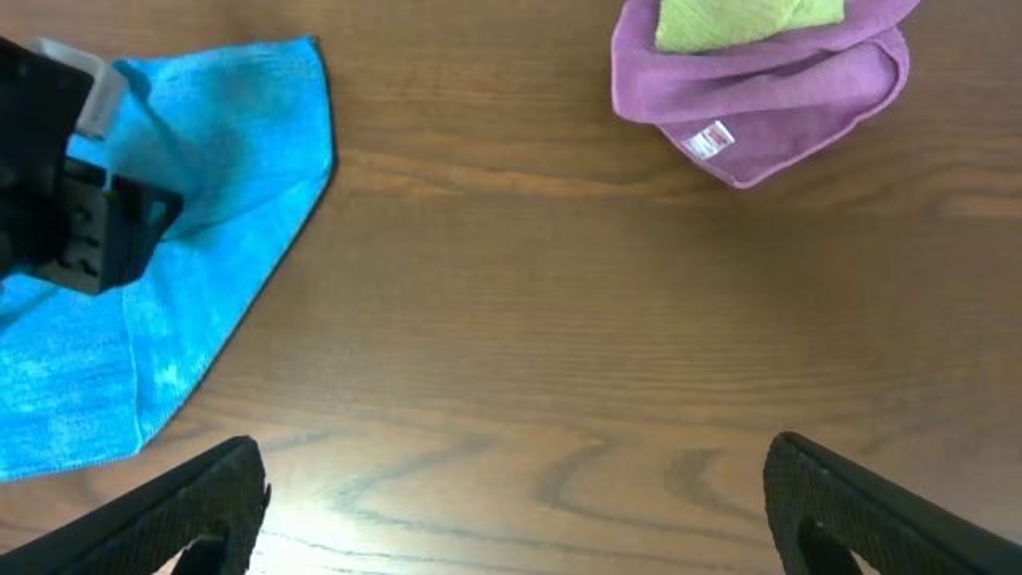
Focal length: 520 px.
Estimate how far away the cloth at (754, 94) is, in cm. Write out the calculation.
Physical size: about 21.6 cm
Opposite edges: (613, 94), (898, 94)
Apparent size = 898 - 613 = 285 px
Depth = focal length * physical size / apparent size = 520 * 21.6 / 285 = 39.4 cm
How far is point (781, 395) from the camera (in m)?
0.369
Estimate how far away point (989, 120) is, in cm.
40.8
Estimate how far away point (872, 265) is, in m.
0.386
